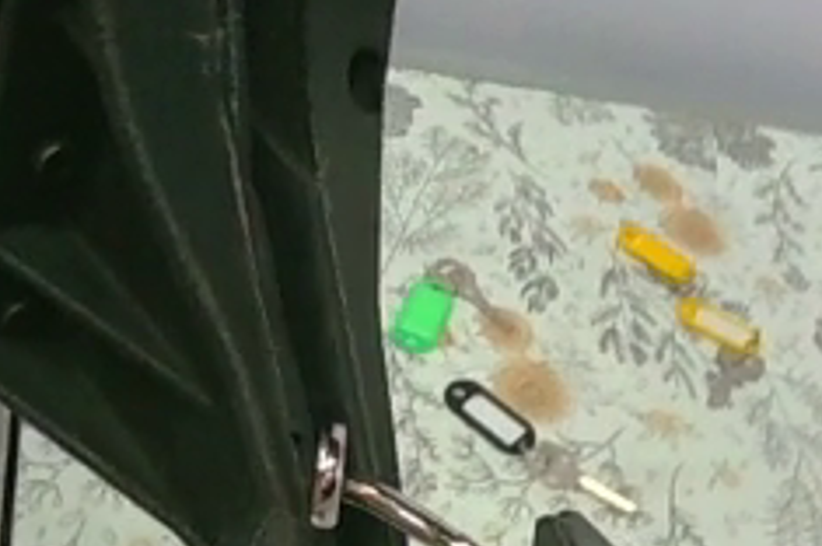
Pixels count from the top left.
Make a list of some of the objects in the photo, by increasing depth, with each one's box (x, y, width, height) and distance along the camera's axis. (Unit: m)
- black key tag: [444, 378, 91, 77], 0.631 m
- yellow key tag: [679, 298, 84, 59], 0.720 m
- yellow key tag: [616, 224, 80, 66], 0.743 m

